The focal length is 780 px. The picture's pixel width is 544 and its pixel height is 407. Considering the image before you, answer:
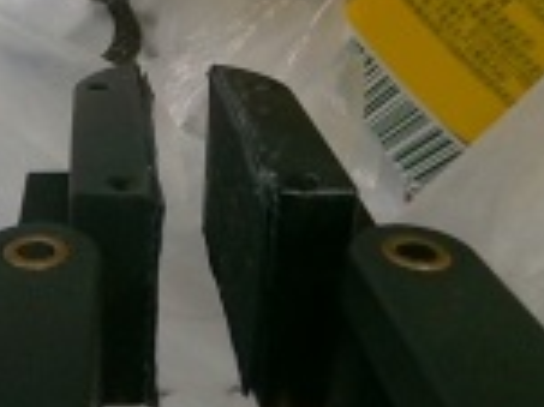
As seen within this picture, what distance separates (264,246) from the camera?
81 mm

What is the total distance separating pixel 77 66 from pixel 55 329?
0.065 m

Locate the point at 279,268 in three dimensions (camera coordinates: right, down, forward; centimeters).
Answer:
(0.0, 0.6, 8.1)

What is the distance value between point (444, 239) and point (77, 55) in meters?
0.065

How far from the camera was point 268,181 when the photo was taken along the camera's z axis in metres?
0.081

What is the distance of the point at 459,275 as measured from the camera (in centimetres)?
7.8

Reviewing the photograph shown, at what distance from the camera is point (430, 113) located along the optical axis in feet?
0.469

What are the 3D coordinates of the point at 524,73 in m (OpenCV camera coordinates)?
(0.037, -0.020, 0.128)

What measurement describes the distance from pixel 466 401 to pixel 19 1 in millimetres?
91

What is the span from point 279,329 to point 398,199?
0.249ft

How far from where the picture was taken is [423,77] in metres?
0.140

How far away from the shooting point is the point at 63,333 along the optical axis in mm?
63

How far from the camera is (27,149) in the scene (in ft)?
0.380

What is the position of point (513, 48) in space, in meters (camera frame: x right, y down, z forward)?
(0.035, -0.024, 0.126)

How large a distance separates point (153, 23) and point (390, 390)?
0.261 feet

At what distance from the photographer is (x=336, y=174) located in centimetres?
8.4

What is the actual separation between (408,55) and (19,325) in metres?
0.094

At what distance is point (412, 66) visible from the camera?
14.0 centimetres
